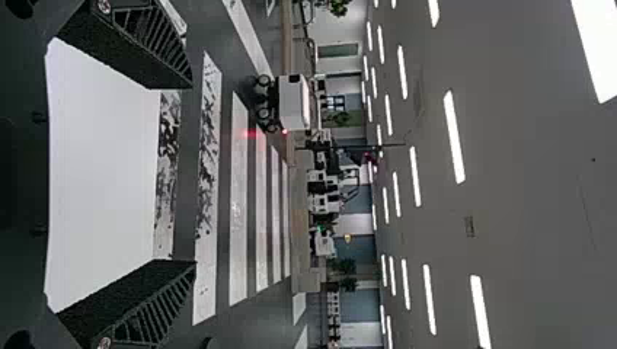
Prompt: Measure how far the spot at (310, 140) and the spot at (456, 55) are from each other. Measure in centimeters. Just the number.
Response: 442.0

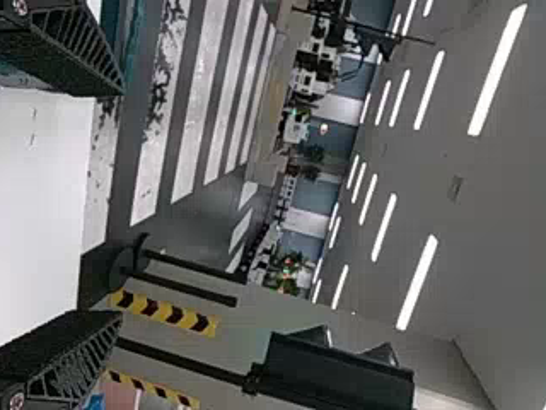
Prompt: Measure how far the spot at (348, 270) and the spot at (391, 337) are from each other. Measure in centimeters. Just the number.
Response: 550.2

